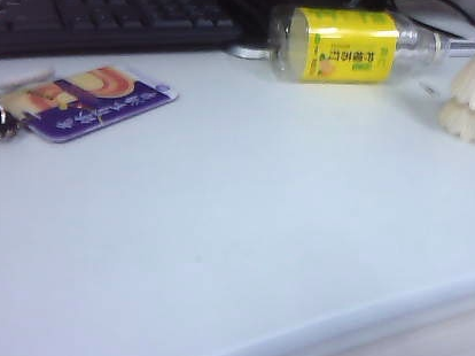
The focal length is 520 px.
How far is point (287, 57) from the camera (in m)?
0.46
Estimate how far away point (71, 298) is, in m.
0.24
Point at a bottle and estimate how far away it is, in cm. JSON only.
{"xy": [320, 45], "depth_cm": 44.5}
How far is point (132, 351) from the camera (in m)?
0.22
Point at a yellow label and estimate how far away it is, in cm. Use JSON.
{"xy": [351, 47], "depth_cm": 45.5}
